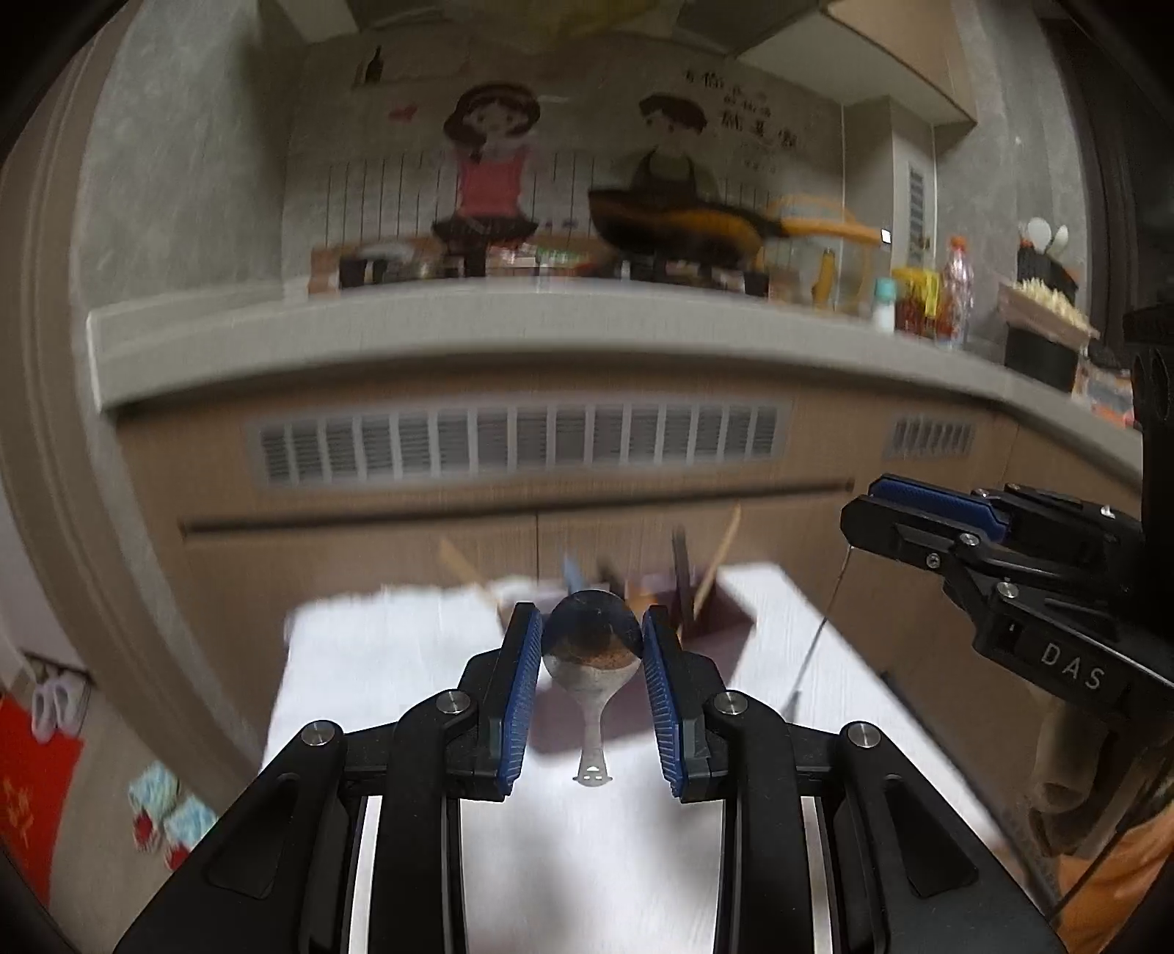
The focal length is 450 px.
Edge to edge, how wide is the cabinet vent at (442, 442)?
Answer: About 70 mm.
In terms of depth, which comes first from the camera: the cabinet vent at (442, 442) or the round metal spoon at (593, 643)?
Answer: The round metal spoon.
What's the distance from my viewpoint to the white cloth?
Answer: About 234 mm.
